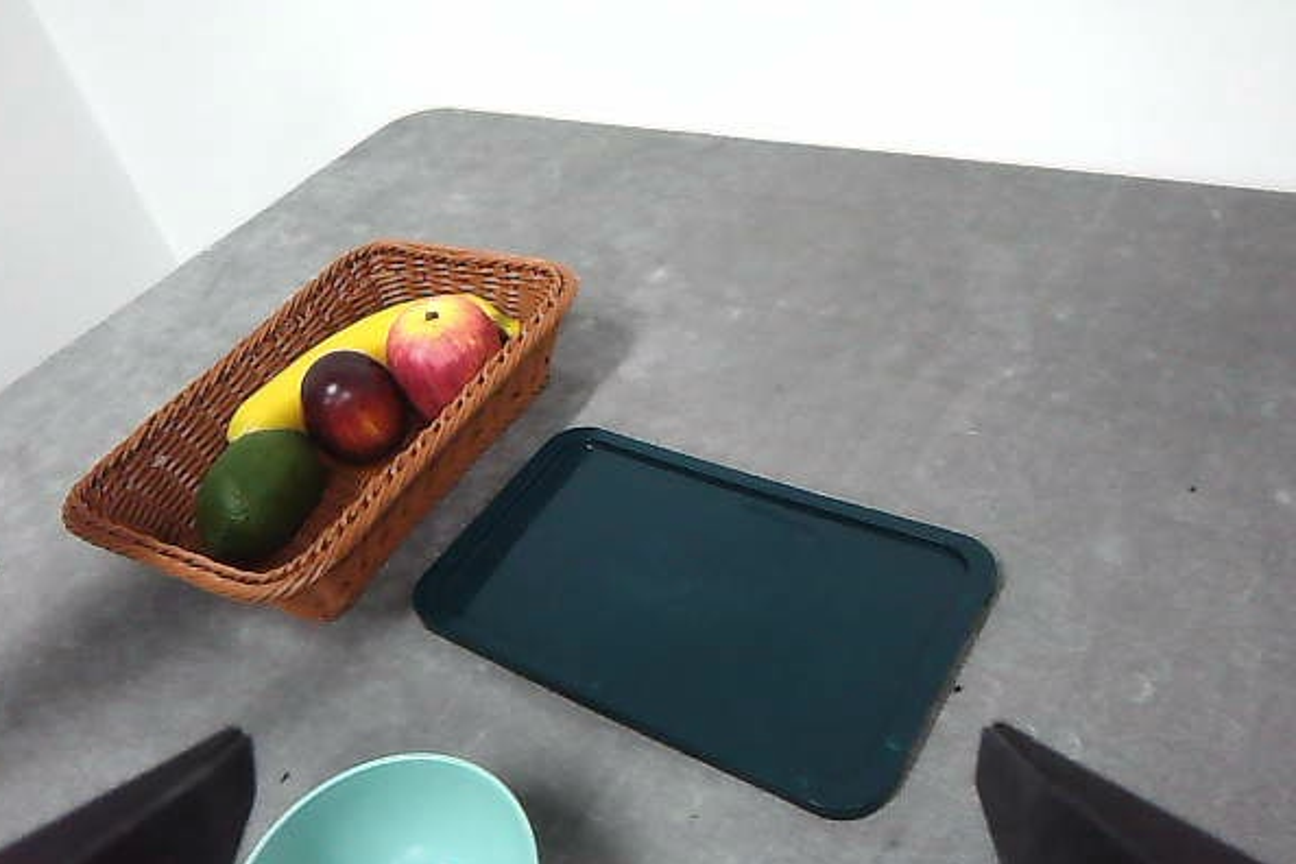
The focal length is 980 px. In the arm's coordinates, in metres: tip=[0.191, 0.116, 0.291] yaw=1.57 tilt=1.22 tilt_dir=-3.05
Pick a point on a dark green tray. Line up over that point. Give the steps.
Dark green tray: pixel (708, 612)
Going straight down, the gripper lands: below the picture
Gap right in the picture ≈ -0.015 m
Gap up in the picture ≈ 0.262 m
Picture right, in the arm's axes = (cos(yaw), sin(yaw)) = (cos(1.57), sin(1.57)) = (0.001, 1.000)
Picture up, in the arm's axes = (-sin(yaw), cos(yaw)) = (-1.000, 0.001)
Move = gap right · picture right + gap up · picture up = -0.015 · (0.001, 1.000) + 0.262 · (-1.000, 0.001) = (-0.262, -0.015) m
Target = tip + move = (0.191, 0.116) + (-0.262, -0.015) = (-0.071, 0.101) m
Distance to move = √((-0.262)² + (-0.015)²) = 0.262 m
Lined up before the move (within 0.02 m)? 0.262 ≥ 0.02, so no
